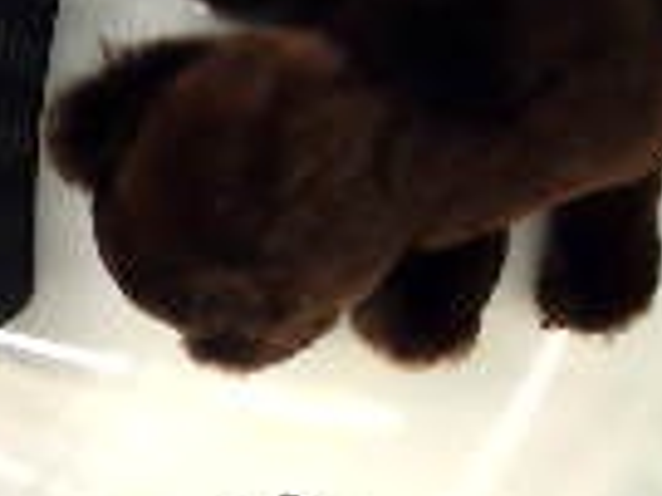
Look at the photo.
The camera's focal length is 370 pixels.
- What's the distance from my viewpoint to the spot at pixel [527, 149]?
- 7.9 cm.
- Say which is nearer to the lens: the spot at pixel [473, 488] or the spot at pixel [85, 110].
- The spot at pixel [85, 110].
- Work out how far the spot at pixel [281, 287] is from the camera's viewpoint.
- 7.8 cm.
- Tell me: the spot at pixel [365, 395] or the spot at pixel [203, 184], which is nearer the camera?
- The spot at pixel [203, 184].
